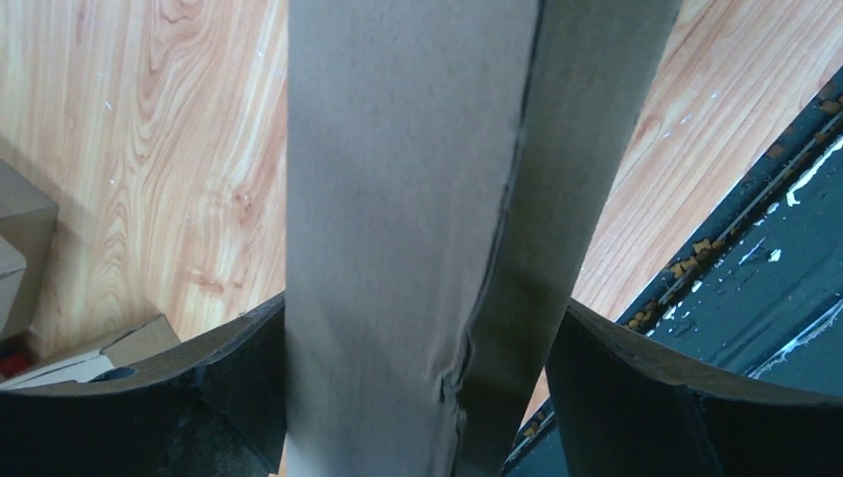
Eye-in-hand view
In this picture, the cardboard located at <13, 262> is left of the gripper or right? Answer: left
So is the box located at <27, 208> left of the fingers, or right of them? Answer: left
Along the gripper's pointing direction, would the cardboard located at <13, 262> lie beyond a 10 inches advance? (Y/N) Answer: N
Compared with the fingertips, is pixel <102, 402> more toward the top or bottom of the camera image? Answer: bottom
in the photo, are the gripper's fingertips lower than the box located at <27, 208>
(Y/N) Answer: Y
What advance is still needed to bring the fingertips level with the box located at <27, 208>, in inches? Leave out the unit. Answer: 6.9
